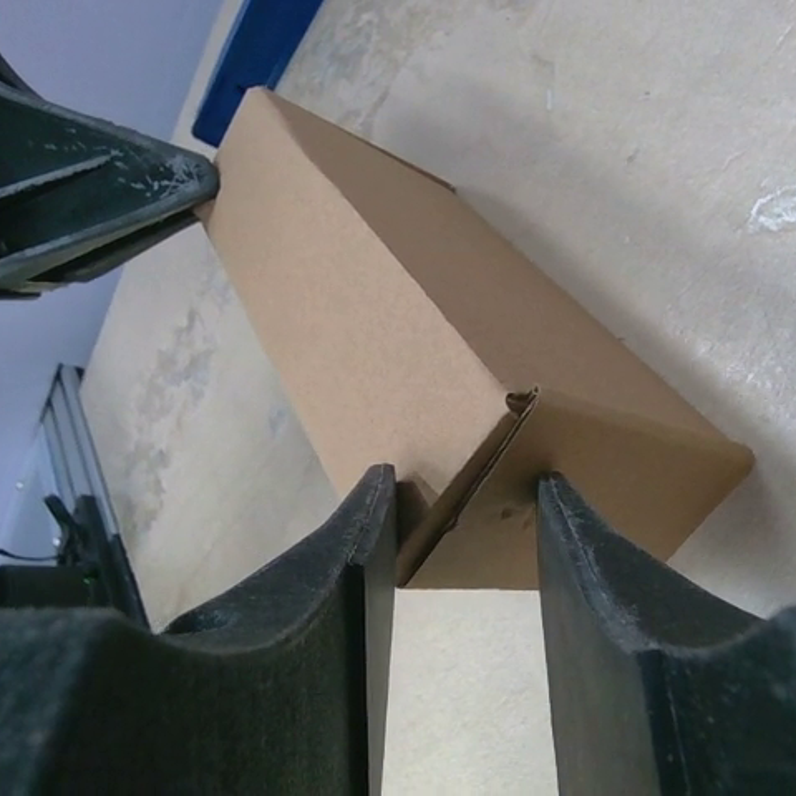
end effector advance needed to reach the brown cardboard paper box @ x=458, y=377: 1 centimeter.
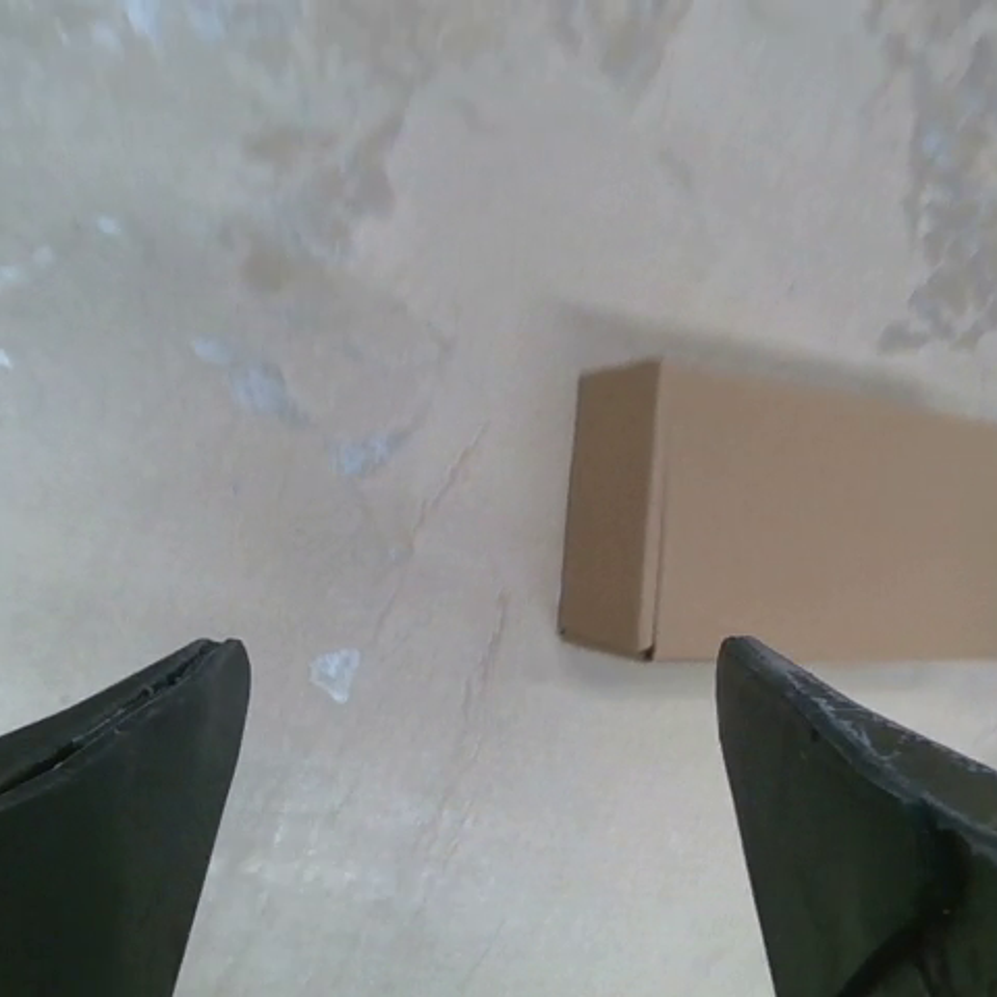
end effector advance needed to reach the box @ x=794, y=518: 12 centimeters.
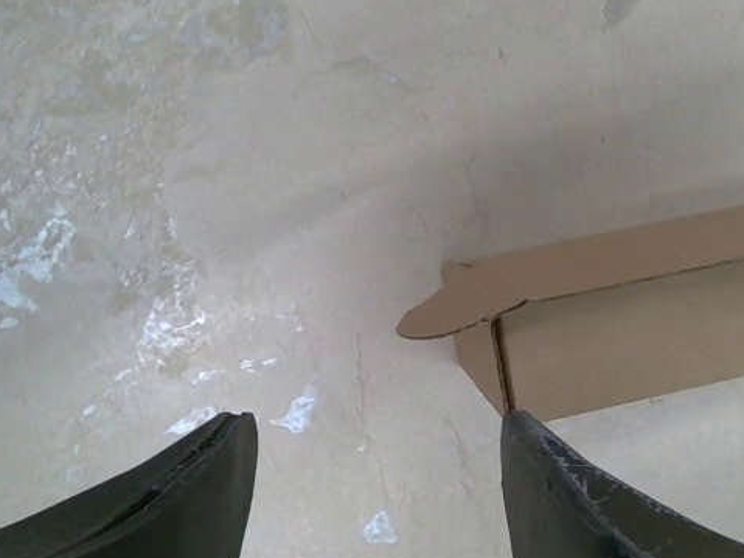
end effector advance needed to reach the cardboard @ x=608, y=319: 7 centimeters.
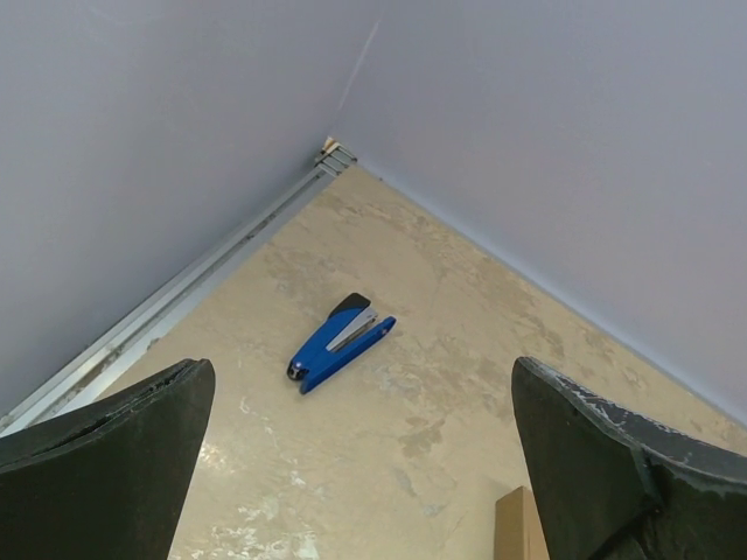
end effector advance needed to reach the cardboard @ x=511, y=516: 9 centimeters.
